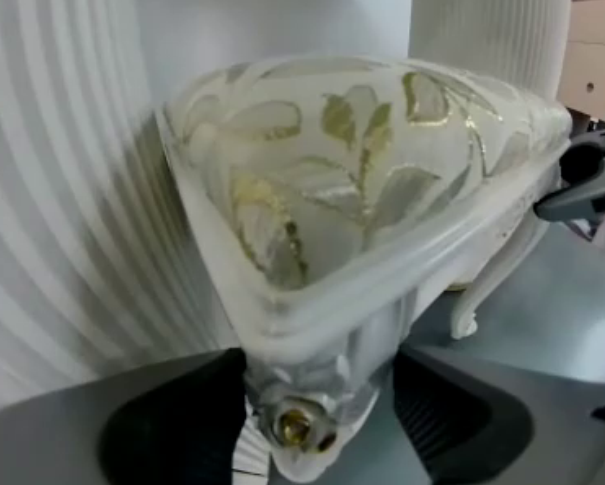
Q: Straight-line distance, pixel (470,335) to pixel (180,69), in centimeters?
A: 73.5cm.
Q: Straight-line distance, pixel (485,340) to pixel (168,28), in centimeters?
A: 81.6cm.
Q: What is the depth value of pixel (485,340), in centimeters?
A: 38.8cm.
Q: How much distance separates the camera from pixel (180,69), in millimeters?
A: 369mm.
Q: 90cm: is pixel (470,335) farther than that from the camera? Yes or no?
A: No.
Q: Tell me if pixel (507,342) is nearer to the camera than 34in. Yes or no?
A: Yes.
